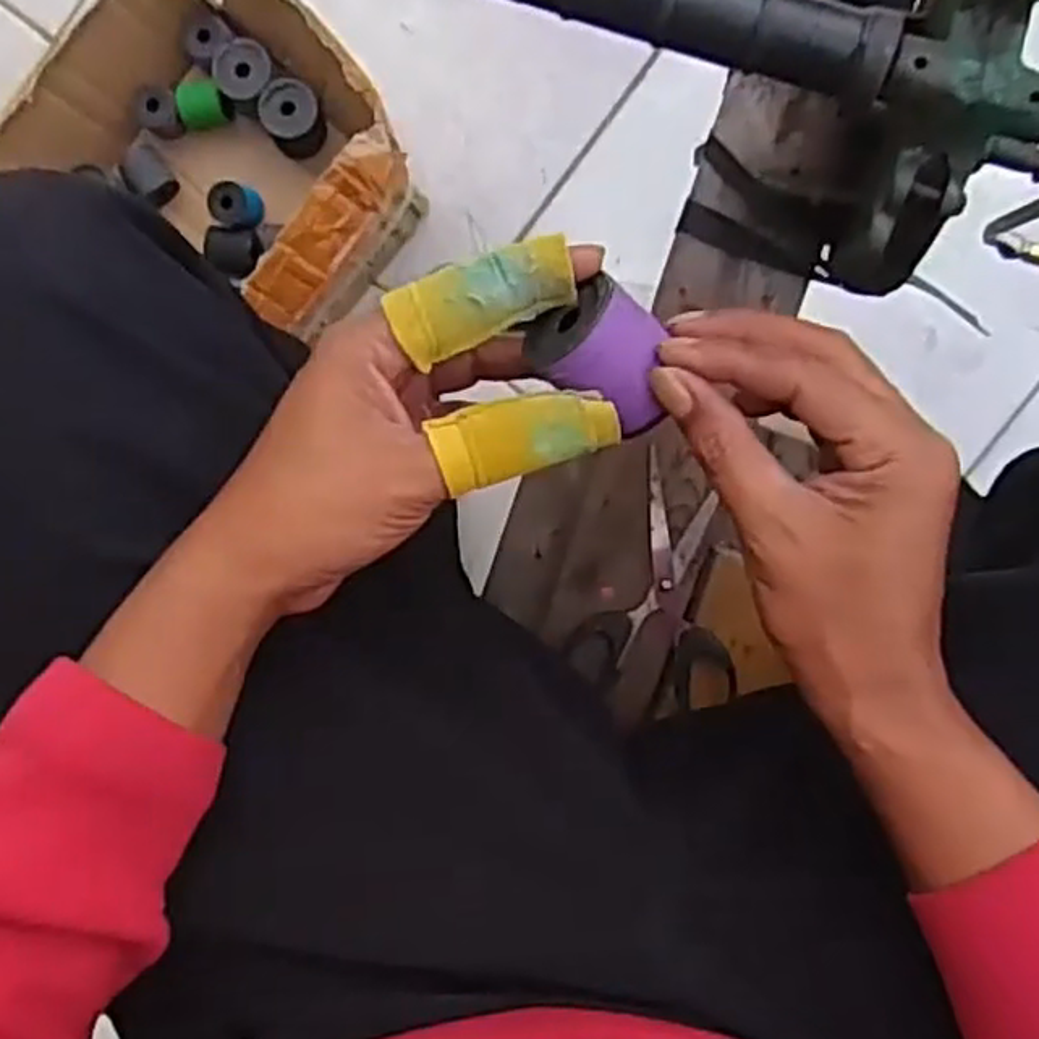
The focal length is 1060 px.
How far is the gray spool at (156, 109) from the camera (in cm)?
83.6
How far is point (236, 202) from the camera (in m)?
0.827
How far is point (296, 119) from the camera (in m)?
0.807
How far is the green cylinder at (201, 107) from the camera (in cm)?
83.7
